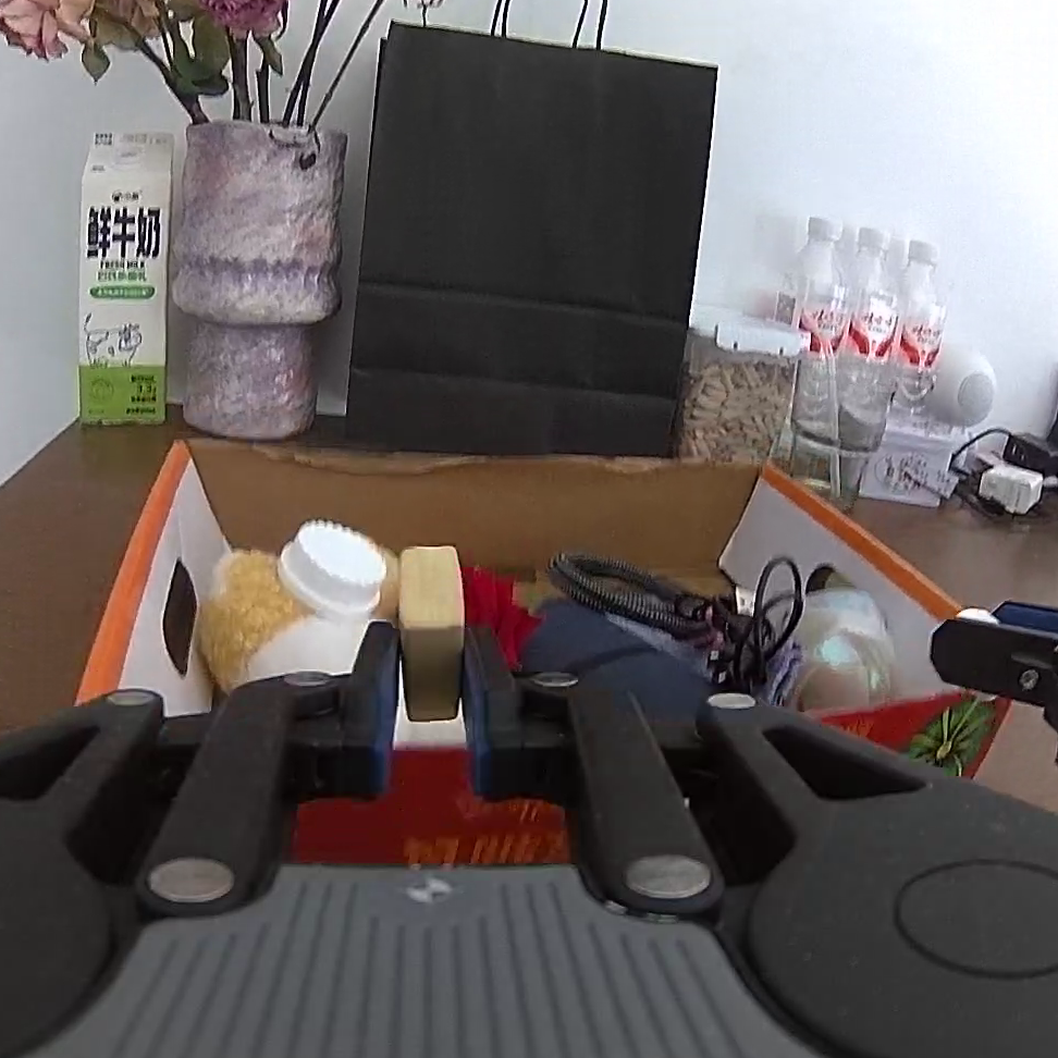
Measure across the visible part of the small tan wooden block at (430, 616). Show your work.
Actual size ≈ 3.1 cm
Edge pixels: (430, 548), (430, 722)
Size in pixels = 722 − 548 = 174 px
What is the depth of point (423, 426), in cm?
61.9
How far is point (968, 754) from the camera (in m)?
0.249
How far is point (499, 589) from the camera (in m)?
0.329
